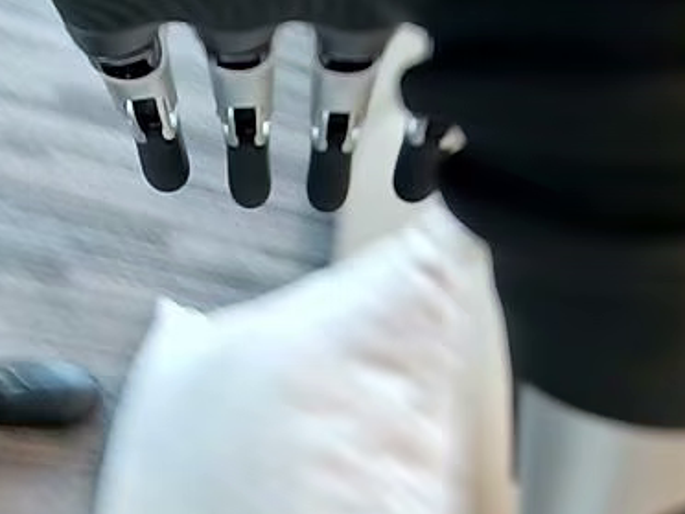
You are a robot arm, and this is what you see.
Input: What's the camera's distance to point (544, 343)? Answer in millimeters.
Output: 66 millimeters
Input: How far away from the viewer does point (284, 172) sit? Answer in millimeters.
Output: 671 millimeters
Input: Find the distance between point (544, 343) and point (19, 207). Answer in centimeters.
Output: 61.2 centimeters
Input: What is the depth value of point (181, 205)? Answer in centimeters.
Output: 62.5 centimeters
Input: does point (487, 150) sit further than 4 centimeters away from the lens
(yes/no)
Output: yes
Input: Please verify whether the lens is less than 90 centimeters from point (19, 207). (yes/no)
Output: yes
